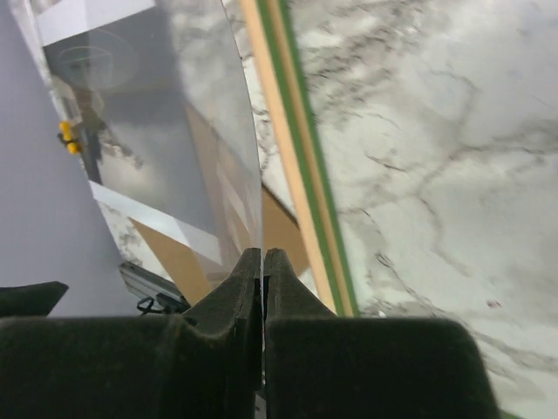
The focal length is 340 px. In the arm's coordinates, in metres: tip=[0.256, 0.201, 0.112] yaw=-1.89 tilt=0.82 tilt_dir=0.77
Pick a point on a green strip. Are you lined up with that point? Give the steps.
Green strip: at (264, 12)
Where the gripper would land, going straight down: (382, 182)
Gap right in the picture ~ -0.082 m
Gap up in the picture ~ 0.094 m
Picture right, in the arm's axes = (cos(yaw), sin(yaw)) = (cos(-1.89), sin(-1.89)) = (-0.314, -0.949)
Picture up, in the arm's axes = (-sin(yaw), cos(yaw)) = (0.949, -0.314)
Move = gap right * picture right + gap up * picture up = -0.082 * (-0.314, -0.949) + 0.094 * (0.949, -0.314) = (0.115, 0.048) m
Goal = tip + move = (0.256, 0.201) + (0.115, 0.048) = (0.371, 0.249) m
Distance to move = sqrt(0.115**2 + 0.048**2) = 0.125 m
Lined up (within 0.02 m)? 0.125 >= 0.02, so no
